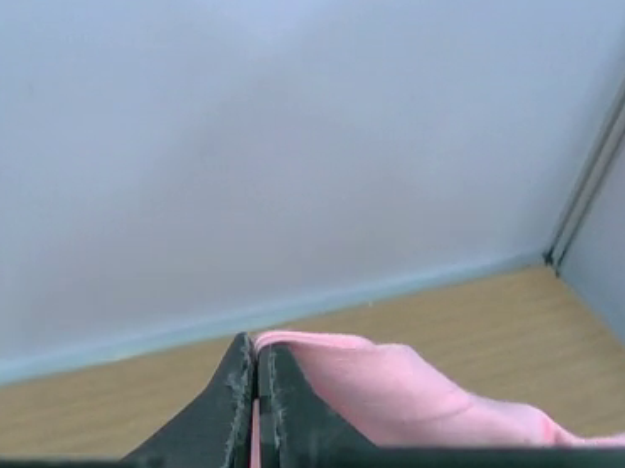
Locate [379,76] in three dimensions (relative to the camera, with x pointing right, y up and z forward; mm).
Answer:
(79, 187, 803)

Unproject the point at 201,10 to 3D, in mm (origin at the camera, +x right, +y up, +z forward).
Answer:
(-111, 222, 664)

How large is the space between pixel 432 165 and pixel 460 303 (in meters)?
0.231

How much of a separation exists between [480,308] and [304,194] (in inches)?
13.77

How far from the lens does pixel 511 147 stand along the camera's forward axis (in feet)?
3.198

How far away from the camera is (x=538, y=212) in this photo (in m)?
1.105

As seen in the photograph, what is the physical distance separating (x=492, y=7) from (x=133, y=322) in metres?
0.606

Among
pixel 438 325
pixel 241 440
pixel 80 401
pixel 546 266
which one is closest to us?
pixel 241 440

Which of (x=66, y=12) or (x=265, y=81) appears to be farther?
(x=265, y=81)

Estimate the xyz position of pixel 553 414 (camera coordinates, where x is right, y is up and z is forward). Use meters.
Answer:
(0.319, -0.241, 0.881)

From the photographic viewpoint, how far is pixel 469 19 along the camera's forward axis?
31.65 inches

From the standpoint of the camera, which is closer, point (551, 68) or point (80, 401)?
point (80, 401)

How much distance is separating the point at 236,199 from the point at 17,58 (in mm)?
307

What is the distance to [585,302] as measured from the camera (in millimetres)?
1145

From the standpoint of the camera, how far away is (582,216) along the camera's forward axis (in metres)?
1.118

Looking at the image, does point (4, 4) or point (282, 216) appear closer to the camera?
point (4, 4)

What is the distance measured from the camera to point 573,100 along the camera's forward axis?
0.966 meters

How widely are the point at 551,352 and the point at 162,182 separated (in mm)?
605

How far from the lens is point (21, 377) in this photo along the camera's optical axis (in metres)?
0.837

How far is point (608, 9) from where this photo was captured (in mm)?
884

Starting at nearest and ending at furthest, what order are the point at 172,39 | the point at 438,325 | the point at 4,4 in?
the point at 4,4, the point at 172,39, the point at 438,325

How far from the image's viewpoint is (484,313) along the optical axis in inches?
40.02

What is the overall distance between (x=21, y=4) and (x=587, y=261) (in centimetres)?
93.7
